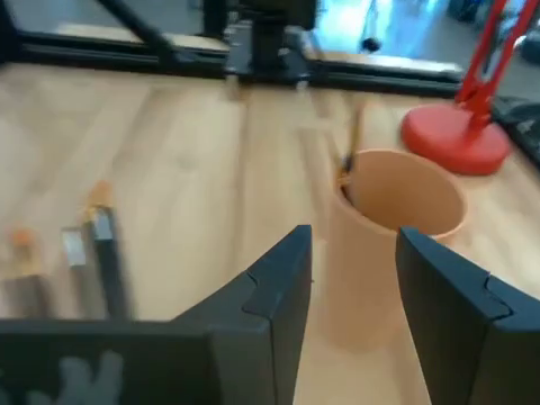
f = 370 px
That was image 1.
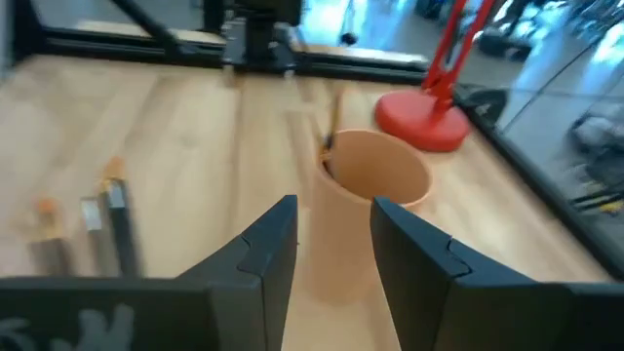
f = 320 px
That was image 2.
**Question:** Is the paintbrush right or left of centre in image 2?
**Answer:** Left.

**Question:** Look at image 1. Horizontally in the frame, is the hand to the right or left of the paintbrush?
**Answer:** Right.

